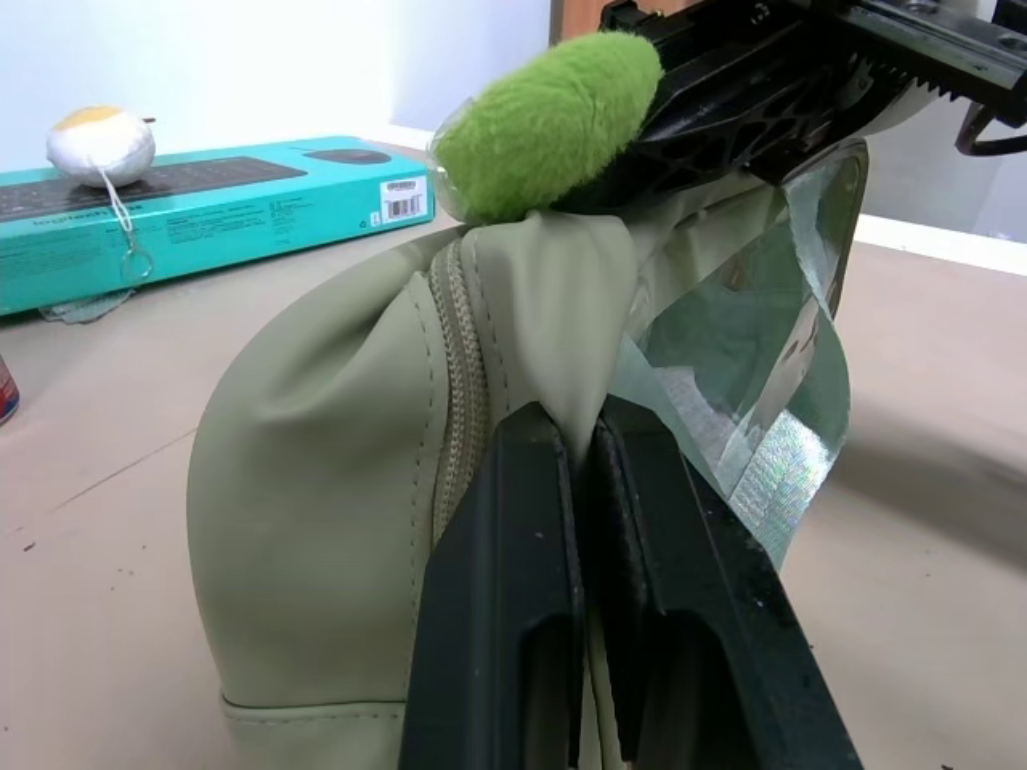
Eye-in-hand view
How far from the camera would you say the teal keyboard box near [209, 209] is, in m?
It's 0.389 metres away.
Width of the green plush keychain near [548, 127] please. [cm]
About 2.1 centimetres across.
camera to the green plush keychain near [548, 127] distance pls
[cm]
The green plush keychain near [548, 127] sits about 10.2 centimetres away.
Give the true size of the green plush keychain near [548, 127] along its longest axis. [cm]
close to 4.5 centimetres
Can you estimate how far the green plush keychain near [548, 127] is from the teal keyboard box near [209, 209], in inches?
Around 14.0 inches, point to point.
